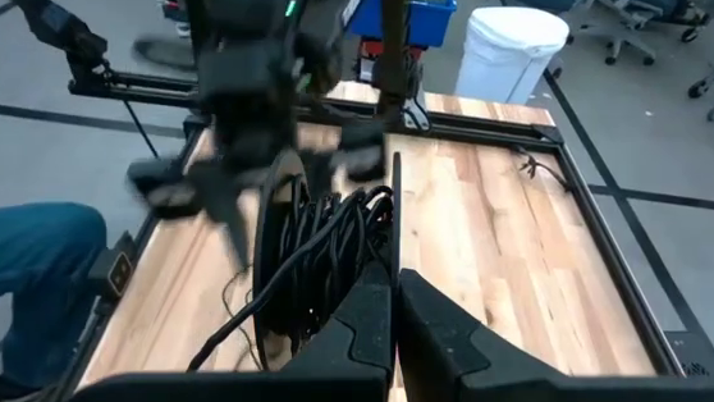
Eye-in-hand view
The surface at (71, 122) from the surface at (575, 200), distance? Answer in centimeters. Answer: 209.8cm
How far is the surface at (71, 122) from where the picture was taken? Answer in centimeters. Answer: Maybe 190.3cm.
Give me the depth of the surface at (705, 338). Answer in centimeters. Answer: I'd estimate 155.8cm.
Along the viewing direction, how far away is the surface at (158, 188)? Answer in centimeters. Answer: The camera is 29.8cm from the surface at (158, 188).
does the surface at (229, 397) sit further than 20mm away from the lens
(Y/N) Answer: Y
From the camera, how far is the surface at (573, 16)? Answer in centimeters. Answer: Estimated at 270.0cm.
